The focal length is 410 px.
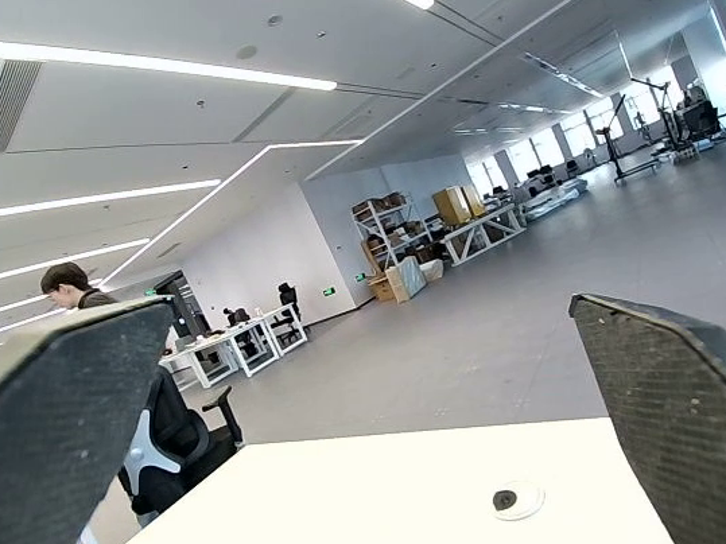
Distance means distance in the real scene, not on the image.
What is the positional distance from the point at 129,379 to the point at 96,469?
17mm

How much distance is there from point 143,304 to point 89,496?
1.41 inches

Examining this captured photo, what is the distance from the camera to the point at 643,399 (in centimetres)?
7.4

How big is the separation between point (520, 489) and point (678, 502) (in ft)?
1.334

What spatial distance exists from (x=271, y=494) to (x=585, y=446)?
0.467 metres

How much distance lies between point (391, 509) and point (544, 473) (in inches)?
7.06

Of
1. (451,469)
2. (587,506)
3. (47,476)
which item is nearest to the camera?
(47,476)

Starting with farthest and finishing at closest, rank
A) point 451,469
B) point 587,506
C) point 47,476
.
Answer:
point 451,469 > point 587,506 > point 47,476

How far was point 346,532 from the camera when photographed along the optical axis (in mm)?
472

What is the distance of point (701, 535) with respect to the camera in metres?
0.064

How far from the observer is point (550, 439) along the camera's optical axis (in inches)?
18.39

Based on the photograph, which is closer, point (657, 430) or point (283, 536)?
point (657, 430)

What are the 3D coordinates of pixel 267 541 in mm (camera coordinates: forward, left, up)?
(526, 125, -354)

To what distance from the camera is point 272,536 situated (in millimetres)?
529

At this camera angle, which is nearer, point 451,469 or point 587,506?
point 587,506

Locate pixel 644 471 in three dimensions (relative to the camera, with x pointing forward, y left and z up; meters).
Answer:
(0.074, -0.052, -0.037)

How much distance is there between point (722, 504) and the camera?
6.1 cm

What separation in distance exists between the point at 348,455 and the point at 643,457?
632 millimetres

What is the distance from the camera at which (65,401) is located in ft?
0.193

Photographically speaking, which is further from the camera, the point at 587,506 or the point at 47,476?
the point at 587,506

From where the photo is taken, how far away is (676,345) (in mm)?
65

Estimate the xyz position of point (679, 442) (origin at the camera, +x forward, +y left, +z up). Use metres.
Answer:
(0.066, -0.052, -0.028)

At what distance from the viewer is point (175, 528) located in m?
0.673
